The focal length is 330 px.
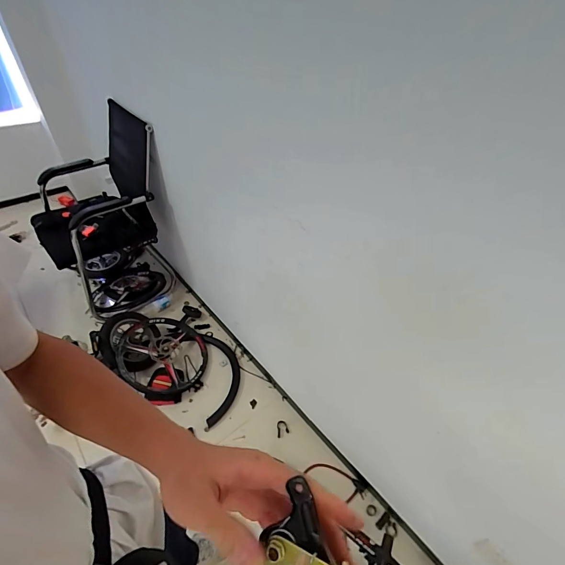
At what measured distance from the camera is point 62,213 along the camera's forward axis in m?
1.626

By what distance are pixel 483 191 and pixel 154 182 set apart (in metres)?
1.364

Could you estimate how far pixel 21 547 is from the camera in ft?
0.842

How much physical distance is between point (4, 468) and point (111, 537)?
19.4 centimetres

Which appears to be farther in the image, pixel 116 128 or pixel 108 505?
pixel 116 128

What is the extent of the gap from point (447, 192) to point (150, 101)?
3.539 ft

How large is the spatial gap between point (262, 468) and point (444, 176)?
624mm

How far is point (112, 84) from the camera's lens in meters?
1.413

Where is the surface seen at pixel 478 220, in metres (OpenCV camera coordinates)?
(0.451, -0.143, 0.762)

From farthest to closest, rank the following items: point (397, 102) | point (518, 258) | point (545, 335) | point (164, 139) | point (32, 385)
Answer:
1. point (164, 139)
2. point (545, 335)
3. point (518, 258)
4. point (397, 102)
5. point (32, 385)

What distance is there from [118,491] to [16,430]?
20.2cm

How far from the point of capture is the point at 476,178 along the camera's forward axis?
0.634 metres

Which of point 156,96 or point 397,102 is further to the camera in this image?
point 156,96

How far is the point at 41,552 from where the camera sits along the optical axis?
0.271 meters

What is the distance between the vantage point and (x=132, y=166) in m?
1.617

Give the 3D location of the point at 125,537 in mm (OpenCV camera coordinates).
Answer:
(-187, 304, 395)

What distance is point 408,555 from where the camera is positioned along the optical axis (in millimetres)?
1145

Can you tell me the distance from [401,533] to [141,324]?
1.377 m

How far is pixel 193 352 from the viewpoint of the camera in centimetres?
164.7

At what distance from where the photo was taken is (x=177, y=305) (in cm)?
186.3

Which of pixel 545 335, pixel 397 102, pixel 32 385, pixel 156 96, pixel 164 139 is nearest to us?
pixel 32 385

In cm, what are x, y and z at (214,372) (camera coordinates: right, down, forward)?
(-32.5, 43.3, 158.9)

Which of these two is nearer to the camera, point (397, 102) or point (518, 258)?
point (397, 102)
